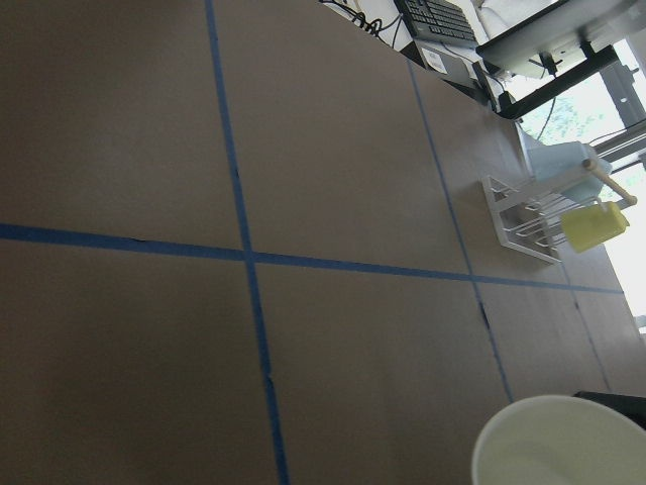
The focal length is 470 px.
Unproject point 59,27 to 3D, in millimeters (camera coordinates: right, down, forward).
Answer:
(-219, -180, 387)

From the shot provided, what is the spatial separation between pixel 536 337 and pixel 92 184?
524 mm

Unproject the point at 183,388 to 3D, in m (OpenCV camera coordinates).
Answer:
(-0.097, 0.099, 0.324)

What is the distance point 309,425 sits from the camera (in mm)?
364

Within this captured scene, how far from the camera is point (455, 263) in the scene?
55.9 centimetres

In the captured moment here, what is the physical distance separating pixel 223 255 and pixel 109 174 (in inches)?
4.18

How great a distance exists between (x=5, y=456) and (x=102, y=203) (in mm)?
173

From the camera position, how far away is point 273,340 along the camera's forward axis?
1.242ft

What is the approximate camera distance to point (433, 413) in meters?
0.440

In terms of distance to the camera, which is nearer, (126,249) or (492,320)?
(126,249)

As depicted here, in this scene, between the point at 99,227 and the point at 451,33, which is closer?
the point at 99,227

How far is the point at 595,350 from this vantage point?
2.176ft

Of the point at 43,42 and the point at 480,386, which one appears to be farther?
the point at 480,386

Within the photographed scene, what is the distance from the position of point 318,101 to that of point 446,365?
1.055ft

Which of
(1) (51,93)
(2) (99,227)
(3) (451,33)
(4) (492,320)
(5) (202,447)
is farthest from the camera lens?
(3) (451,33)

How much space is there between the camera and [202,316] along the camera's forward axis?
353mm

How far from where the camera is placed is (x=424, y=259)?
52.9cm

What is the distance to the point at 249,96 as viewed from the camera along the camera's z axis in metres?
0.481

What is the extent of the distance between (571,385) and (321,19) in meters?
0.567

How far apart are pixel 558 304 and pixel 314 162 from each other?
0.413 meters

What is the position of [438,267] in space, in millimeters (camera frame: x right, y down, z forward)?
(132, 25, 537)

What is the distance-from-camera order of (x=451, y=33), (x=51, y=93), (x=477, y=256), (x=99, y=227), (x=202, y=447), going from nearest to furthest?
(x=202, y=447) → (x=99, y=227) → (x=51, y=93) → (x=477, y=256) → (x=451, y=33)

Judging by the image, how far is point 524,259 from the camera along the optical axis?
65.4 cm
